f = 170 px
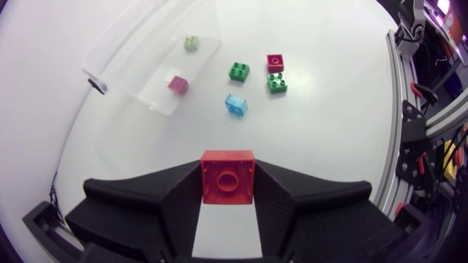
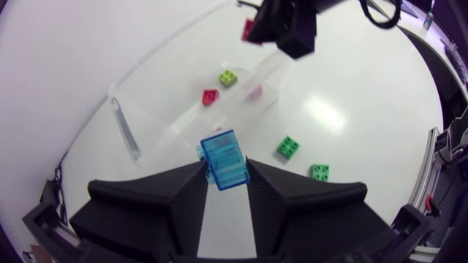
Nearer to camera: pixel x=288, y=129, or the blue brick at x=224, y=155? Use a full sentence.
For pixel x=288, y=129 versus the blue brick at x=224, y=155, closer to the camera is the blue brick at x=224, y=155.
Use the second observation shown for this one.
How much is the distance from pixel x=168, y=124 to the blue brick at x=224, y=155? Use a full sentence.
The blue brick at x=224, y=155 lies at a distance from pixel x=168, y=124 of about 307 millimetres.
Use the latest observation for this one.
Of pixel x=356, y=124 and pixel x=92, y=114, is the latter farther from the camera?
Yep
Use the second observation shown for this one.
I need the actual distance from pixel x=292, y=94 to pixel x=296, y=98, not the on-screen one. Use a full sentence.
A straight line from pixel x=292, y=94 to pixel x=296, y=98 would be 13 millimetres long.
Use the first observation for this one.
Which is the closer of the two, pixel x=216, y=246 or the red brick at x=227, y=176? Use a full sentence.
Between pixel x=216, y=246 and the red brick at x=227, y=176, the one that comes first in depth is the red brick at x=227, y=176.
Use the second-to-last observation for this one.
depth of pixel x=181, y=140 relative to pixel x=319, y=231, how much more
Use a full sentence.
The depth of pixel x=181, y=140 minus the depth of pixel x=319, y=231 comes out to 274 millimetres.
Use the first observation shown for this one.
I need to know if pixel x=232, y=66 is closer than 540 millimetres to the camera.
Yep
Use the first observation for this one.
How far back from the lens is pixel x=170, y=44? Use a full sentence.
Measured from the camera, pixel x=170, y=44 is 240 millimetres away.
